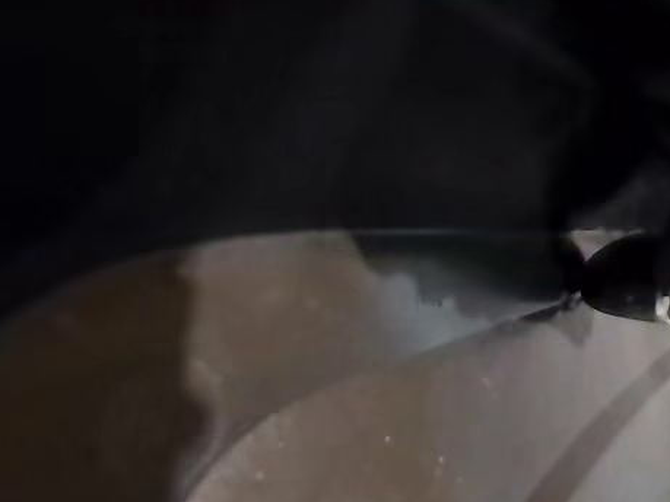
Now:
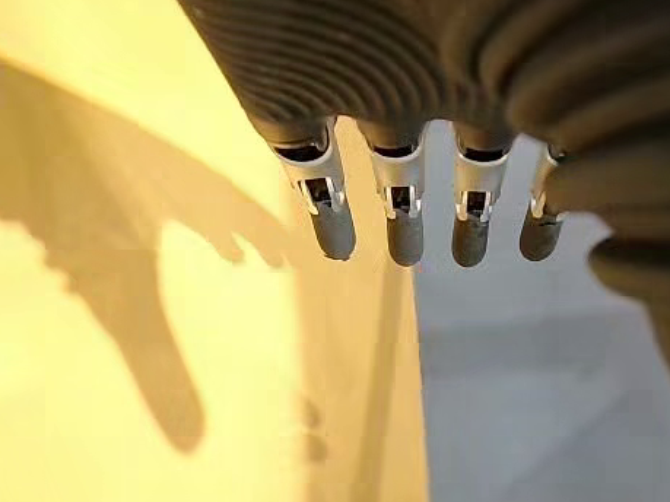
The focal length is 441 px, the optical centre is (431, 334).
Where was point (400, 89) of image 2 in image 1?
moved
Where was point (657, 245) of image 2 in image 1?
on the gripper
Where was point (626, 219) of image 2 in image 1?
on the gripper
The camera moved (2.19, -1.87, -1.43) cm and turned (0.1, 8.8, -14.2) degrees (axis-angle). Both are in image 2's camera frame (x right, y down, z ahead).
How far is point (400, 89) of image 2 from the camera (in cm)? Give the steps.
In image 1: it moved, so can't triangulate
Depth by eye ≈ 7.6 cm
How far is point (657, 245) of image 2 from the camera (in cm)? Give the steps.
In image 1: it moves with the camera, so can't triangulate
Depth by eye ≈ 6.0 cm
